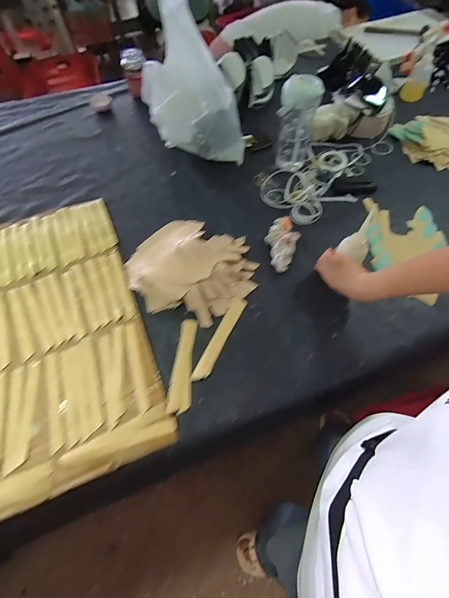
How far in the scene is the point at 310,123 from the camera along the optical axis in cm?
79.3

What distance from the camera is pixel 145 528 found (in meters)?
1.05

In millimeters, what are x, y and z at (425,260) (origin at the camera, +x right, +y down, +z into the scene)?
(296, -58, 456)

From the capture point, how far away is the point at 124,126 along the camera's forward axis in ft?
3.03

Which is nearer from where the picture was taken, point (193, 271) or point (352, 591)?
point (352, 591)

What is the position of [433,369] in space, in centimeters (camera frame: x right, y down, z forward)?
(39.5, 13.2, 58.7)

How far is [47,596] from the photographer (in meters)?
0.98

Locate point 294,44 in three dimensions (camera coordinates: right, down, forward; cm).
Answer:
(23.6, -85.5, 101.5)

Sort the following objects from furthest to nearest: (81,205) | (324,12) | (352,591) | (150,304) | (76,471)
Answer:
(324,12) → (81,205) → (150,304) → (76,471) → (352,591)

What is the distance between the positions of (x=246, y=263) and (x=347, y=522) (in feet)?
1.54

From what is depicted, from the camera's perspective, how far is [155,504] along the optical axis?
107.9 centimetres

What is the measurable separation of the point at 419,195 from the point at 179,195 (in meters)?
0.61

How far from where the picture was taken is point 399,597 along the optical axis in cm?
20.2

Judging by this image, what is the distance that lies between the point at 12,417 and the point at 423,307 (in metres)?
0.78

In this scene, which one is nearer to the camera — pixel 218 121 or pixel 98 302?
pixel 98 302

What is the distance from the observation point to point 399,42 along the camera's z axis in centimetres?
116.8

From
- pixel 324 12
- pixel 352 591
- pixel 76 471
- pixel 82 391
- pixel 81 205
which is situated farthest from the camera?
pixel 324 12

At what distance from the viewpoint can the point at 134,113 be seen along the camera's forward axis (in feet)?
3.09

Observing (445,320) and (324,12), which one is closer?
(445,320)

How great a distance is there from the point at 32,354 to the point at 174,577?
883mm

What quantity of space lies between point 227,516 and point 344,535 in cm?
90.1

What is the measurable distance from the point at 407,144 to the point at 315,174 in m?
0.29

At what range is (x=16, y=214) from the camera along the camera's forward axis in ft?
2.52
